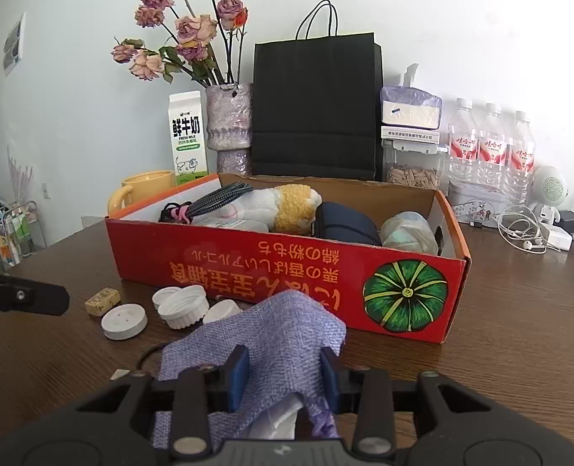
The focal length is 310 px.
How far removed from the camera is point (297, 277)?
227 millimetres

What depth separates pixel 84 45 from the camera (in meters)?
0.89

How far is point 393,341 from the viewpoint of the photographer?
213 millimetres

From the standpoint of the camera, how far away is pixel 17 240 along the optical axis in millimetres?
1243

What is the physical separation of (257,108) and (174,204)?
0.35m

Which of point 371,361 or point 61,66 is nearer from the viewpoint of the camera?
point 371,361

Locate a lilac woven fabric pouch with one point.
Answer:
(275,346)

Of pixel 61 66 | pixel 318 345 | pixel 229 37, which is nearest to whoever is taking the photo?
pixel 318 345

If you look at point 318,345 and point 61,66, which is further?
point 61,66

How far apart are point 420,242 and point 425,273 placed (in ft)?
0.27

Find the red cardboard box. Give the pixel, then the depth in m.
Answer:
(283, 274), 0.231 m

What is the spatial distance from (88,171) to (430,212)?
1232 mm

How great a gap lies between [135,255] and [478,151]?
59.8cm

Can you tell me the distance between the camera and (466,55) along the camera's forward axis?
0.49 meters

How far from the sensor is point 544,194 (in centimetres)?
46.1

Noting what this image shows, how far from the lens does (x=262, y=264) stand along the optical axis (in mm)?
234

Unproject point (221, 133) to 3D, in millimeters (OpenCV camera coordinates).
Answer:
(-138, -219, 647)

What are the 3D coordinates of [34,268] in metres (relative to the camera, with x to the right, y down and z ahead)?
(-0.380, 0.036, 0.359)

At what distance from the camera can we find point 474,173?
20.72 inches
